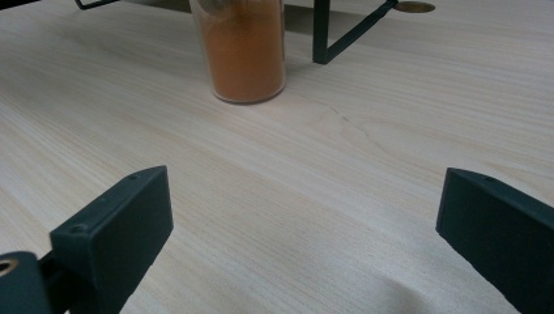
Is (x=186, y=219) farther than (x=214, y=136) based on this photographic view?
No

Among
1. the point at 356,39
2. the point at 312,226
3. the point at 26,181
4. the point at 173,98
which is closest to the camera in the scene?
the point at 312,226

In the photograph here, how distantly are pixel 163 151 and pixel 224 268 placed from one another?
0.120m

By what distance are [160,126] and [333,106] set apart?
16.1 centimetres

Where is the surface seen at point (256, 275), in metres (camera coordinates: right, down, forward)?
(-0.010, 0.063, 0.151)

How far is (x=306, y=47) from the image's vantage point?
0.371m

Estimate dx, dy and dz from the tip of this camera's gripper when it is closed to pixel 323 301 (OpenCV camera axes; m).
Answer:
(0.014, 0.063, 0.027)

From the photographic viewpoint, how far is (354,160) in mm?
208

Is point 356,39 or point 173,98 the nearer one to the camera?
point 173,98

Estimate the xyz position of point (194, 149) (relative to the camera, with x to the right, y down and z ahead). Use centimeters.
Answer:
(-6.6, -0.7, 23.0)

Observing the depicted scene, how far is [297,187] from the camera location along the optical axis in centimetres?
19.3

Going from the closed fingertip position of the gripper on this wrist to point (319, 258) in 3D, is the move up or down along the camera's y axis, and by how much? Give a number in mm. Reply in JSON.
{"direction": "down", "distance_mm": 47}

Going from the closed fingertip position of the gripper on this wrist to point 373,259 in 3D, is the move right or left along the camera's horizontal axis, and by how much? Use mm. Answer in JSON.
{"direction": "right", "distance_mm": 43}

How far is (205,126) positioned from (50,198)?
126mm

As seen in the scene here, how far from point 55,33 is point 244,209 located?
53.0cm

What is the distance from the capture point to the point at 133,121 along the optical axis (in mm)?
270

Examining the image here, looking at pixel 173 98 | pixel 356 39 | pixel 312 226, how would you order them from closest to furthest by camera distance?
pixel 312 226
pixel 173 98
pixel 356 39

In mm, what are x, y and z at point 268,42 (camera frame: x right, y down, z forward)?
(-6, -98, 241)

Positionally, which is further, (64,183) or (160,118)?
(160,118)

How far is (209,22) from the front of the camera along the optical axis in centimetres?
22.7

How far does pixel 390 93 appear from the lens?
0.890ft

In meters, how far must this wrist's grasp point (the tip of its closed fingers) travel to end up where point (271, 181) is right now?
0.088

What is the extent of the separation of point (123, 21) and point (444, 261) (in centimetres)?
60.3

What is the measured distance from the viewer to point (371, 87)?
0.283 metres

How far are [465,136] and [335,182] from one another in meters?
0.114

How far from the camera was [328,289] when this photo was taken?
0.469 ft

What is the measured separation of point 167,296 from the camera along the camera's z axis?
14.6 centimetres
